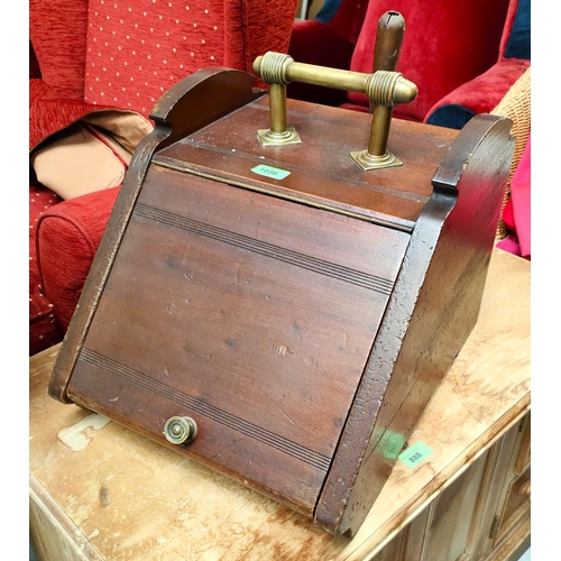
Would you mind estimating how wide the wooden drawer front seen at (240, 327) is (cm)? approximately 36.6 cm
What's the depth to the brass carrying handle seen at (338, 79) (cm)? approximately 103.4 cm
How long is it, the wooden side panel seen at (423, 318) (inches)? approximately 18.1 in
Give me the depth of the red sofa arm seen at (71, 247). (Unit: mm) approximately 1270 mm
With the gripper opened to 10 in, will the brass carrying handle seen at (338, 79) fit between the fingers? yes
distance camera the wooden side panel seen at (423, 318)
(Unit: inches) approximately 37.7 in
